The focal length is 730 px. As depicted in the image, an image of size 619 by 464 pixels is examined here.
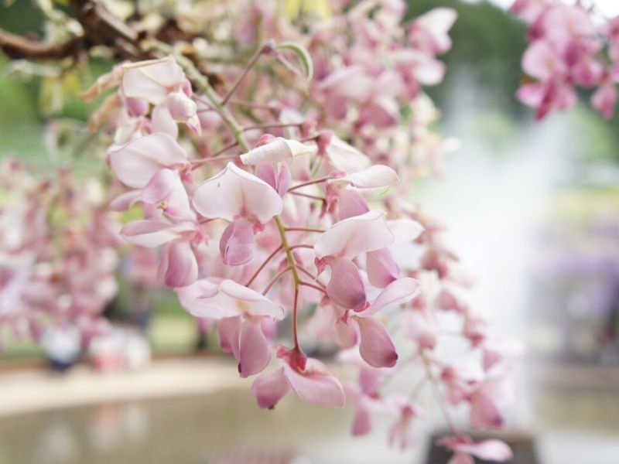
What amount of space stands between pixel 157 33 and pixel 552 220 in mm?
4034

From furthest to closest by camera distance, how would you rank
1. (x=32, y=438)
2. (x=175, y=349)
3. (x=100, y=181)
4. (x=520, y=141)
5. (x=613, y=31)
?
1. (x=520, y=141)
2. (x=175, y=349)
3. (x=32, y=438)
4. (x=100, y=181)
5. (x=613, y=31)

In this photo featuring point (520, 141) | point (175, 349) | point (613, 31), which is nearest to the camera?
point (613, 31)

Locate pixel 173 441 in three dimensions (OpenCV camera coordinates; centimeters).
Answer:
(-46, 71, 246)

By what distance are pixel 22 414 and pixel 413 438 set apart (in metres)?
2.47

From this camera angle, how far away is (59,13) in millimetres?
308

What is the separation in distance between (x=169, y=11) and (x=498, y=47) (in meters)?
3.55

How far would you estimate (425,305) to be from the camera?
0.22 metres

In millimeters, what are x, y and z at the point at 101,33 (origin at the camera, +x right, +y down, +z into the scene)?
(-61, -58, 212)

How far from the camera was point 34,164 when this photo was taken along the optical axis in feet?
1.36

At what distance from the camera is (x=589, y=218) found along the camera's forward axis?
157 inches

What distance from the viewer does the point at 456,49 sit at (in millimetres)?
3799

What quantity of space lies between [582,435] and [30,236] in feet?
7.95

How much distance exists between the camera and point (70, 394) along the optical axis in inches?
105

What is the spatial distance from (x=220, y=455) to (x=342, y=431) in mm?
878

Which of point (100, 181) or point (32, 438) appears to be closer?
point (100, 181)

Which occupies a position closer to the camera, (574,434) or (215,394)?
(574,434)

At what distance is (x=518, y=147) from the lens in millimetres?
4172

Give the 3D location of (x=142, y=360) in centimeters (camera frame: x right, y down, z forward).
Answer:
(-73, 56, 316)

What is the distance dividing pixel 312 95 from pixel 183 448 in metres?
2.31

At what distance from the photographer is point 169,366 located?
133 inches

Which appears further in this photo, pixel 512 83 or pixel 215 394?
pixel 512 83

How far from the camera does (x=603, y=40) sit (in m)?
0.29
